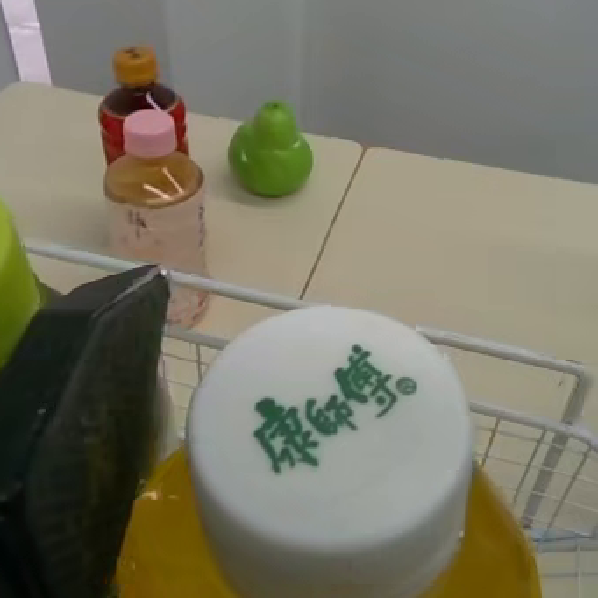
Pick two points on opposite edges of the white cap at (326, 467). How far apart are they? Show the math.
True size ≈ 2.7 cm
Endpoints: (197, 493), (472, 438)
Size in pixels = sqrt((472 - 197)^2 + (493 - 438)^2) = 280 px
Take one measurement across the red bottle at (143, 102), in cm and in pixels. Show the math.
True size ≈ 5.4 cm
Endpoints: (101, 108), (179, 98)
Size in pixels = sqrt((179 - 101)^2 + (108 - 98)^2) = 79 px
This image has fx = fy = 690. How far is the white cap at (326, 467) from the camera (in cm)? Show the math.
Depth = focal length * true size / size in pixels = 690 * 2.7 / 280 = 6.7 cm
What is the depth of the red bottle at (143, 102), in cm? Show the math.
Depth = focal length * true size / size in pixels = 690 * 5.4 / 79 = 47.2 cm
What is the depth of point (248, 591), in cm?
6.8
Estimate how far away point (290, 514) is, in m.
0.062
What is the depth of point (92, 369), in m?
0.070
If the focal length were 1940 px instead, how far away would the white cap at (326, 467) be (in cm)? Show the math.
Depth = focal length * true size / size in pixels = 1940 * 2.7 / 280 = 18.7 cm
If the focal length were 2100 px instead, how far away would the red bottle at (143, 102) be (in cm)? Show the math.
Depth = focal length * true size / size in pixels = 2100 * 5.4 / 79 = 143.5 cm
